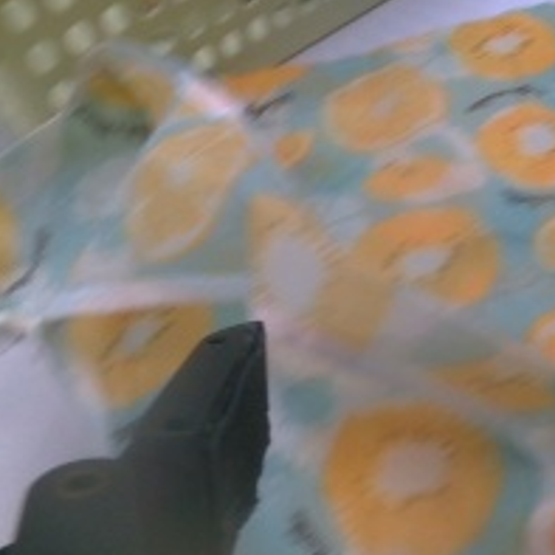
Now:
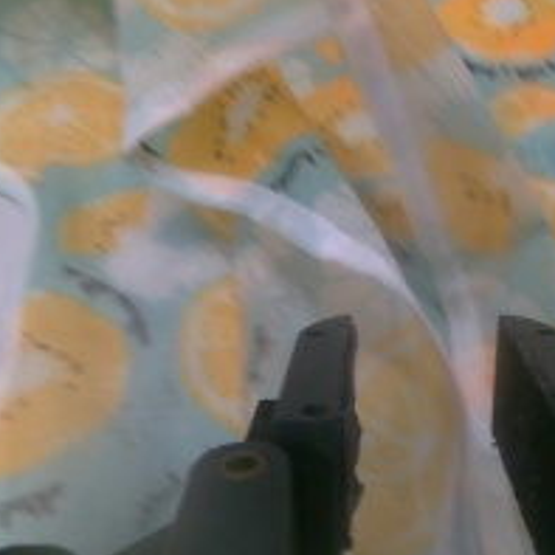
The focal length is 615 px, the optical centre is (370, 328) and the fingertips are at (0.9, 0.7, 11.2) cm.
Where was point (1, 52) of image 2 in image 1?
[74, 212]
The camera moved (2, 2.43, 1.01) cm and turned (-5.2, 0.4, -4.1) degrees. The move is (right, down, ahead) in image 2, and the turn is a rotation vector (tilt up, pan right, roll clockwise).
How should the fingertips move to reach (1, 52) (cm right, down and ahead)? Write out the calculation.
Match in image 1: (74, 212)
Lens distortion: small
With the camera's turn undone = (74, 212) rotated by (5.2, -0.4, 4.1) degrees = (73, 131)
Parallax in y = 131 - 52 = 79 px
Pixels from centre = 131 - 328 = -197 px
Depth = (focal length * move down - pixels from centre * move ahead) / parallax = (615 * 2.43 - (-197) * 1.01) / 79 = (1494.45 - (-198.97)) / 79 = 1693.42 / 79 = 21.4 cm
Right of the camera ~ -13.0 cm
Down from the camera ~ -9.8 cm
From the fingertips = (right, down, depth) - fingertips = (-13.0, -9.8, 21.4) - (0.9, 0.7, 11.2) = (-13.9, -10.5, 10.2) cm
If I closed now, would that point be between the fingertips? no
